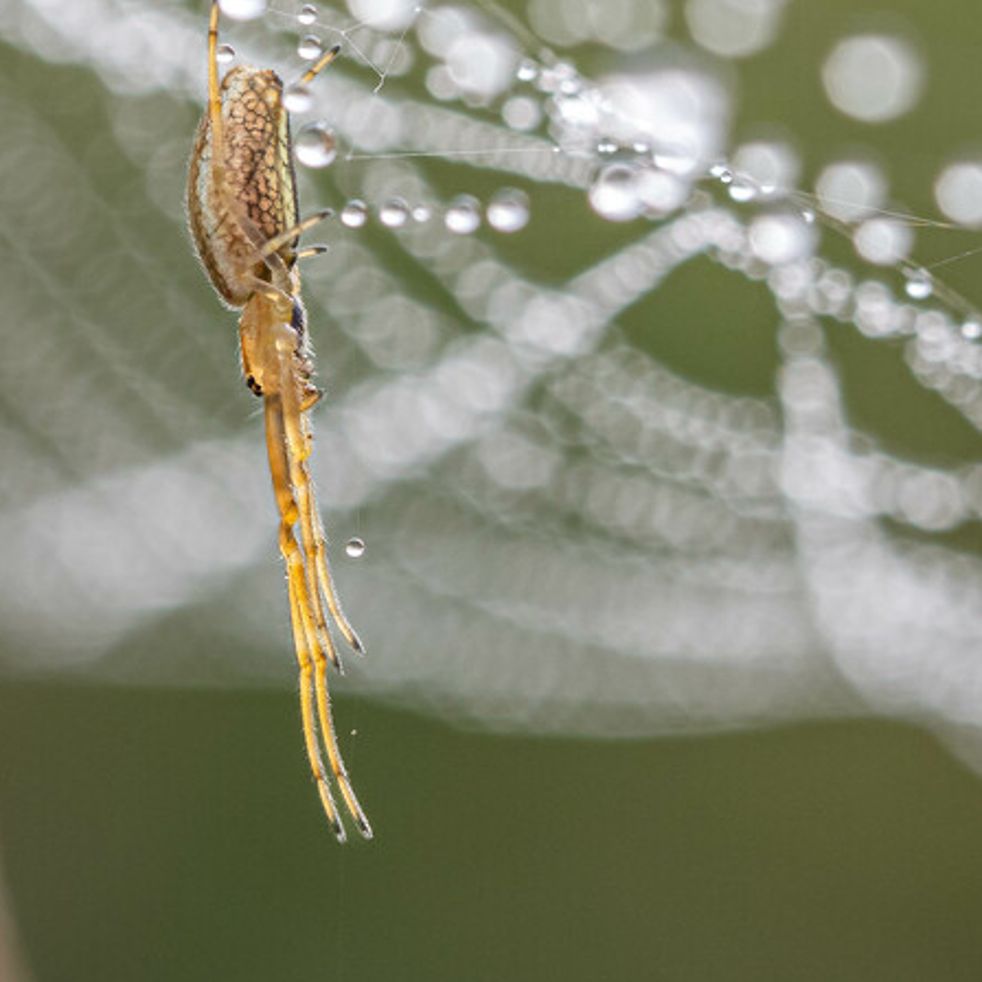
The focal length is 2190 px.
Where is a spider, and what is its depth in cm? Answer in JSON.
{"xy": [277, 358], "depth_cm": 6.8}
